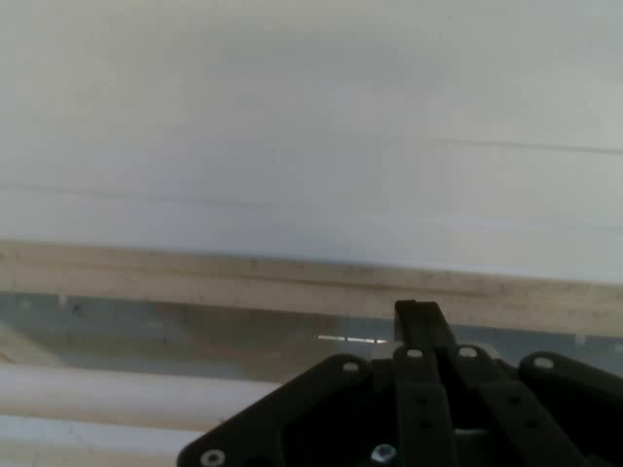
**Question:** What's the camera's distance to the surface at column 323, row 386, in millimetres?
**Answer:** 123

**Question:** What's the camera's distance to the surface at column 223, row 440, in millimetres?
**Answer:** 105

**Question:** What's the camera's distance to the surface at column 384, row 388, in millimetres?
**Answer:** 128

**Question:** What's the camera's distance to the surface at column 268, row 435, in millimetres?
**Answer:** 107

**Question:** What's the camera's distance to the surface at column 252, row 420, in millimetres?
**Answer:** 112

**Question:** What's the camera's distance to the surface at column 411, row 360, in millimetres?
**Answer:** 133

